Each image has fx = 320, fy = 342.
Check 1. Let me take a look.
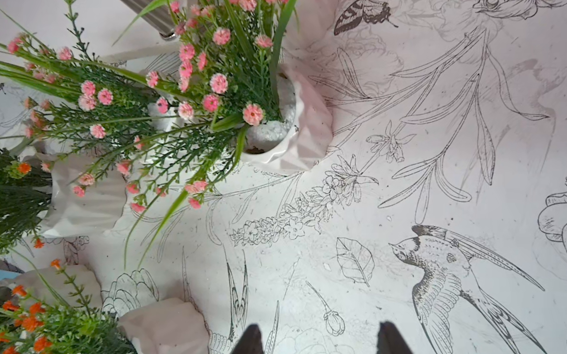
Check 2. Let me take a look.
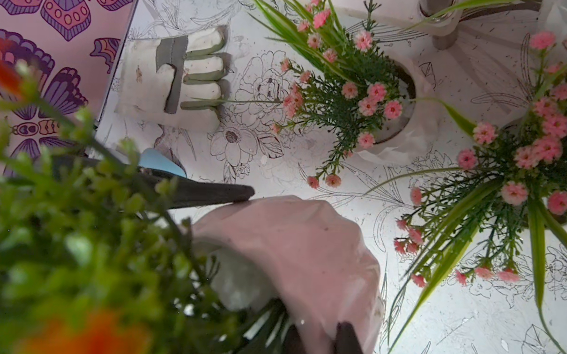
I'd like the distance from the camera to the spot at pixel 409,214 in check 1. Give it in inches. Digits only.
11.2
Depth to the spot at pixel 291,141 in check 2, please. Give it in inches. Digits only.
15.7
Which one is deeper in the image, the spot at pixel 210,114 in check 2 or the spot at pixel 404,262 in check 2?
spot at pixel 210,114 in check 2
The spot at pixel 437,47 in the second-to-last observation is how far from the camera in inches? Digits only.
11.3
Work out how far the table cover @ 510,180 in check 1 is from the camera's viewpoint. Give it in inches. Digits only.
10.0
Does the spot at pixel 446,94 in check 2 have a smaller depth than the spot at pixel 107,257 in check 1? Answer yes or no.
yes
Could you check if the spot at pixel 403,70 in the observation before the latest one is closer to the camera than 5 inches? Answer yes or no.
no
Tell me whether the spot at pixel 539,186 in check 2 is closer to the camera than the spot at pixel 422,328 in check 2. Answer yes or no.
yes
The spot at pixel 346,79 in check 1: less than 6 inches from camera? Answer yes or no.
no
